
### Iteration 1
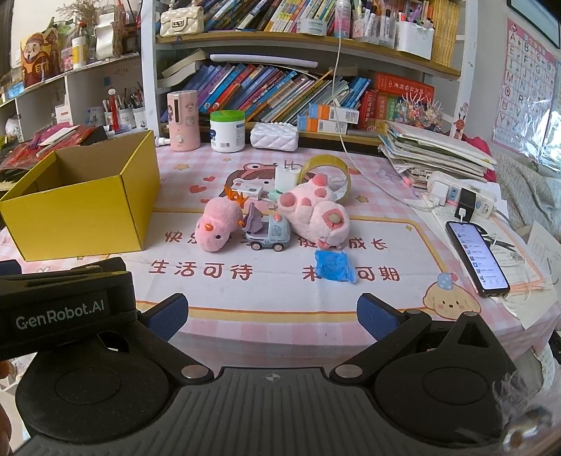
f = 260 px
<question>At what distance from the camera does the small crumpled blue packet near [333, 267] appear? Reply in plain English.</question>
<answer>In camera coordinates, the small crumpled blue packet near [333, 267] has a depth of 31.3 cm.</answer>
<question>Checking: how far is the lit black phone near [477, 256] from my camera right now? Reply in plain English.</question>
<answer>The distance between the lens and the lit black phone near [477, 256] is 32.5 cm.</answer>
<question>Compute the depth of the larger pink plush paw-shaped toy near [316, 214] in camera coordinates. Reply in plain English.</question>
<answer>The camera is separated from the larger pink plush paw-shaped toy near [316, 214] by 33.7 cm.</answer>
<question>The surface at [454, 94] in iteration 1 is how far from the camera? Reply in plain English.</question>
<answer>The photo places the surface at [454, 94] in iteration 1 at a depth of 61.8 cm.</answer>

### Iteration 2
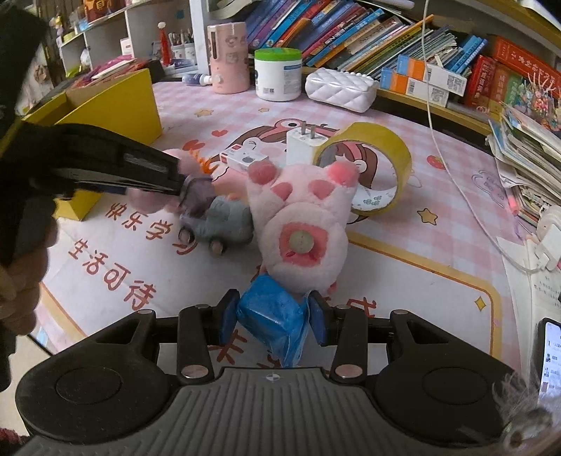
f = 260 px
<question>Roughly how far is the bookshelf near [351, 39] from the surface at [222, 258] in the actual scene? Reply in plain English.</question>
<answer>The vector from the bookshelf near [351, 39] to the surface at [222, 258] has a length of 54.4 cm.</answer>
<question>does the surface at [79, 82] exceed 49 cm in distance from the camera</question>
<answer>yes</answer>
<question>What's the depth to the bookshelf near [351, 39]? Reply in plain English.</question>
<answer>In this image, the depth of the bookshelf near [351, 39] is roughly 44.0 cm.</answer>
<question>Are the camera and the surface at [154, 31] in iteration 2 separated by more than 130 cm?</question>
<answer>no</answer>
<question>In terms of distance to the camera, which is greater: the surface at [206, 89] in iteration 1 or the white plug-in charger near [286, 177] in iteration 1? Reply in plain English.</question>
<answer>Checking the surface at [206, 89] in iteration 1 against the white plug-in charger near [286, 177] in iteration 1, the farther from the camera turns out to be the surface at [206, 89] in iteration 1.</answer>
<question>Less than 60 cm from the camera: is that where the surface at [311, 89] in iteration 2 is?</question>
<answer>yes</answer>
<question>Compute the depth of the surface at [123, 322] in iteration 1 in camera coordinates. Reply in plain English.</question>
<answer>The distance from the camera to the surface at [123, 322] in iteration 1 is 7.4 cm.</answer>
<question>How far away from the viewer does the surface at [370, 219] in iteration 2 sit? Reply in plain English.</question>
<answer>Looking through the camera, the surface at [370, 219] in iteration 2 is about 24.8 cm away.</answer>
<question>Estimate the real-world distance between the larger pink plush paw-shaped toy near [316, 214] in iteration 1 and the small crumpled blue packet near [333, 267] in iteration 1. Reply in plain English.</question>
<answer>distance from the larger pink plush paw-shaped toy near [316, 214] in iteration 1 to the small crumpled blue packet near [333, 267] in iteration 1 is roughly 7.2 cm</answer>
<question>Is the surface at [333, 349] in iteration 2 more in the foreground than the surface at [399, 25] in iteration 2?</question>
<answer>yes</answer>
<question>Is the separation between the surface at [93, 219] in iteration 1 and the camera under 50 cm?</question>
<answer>yes</answer>
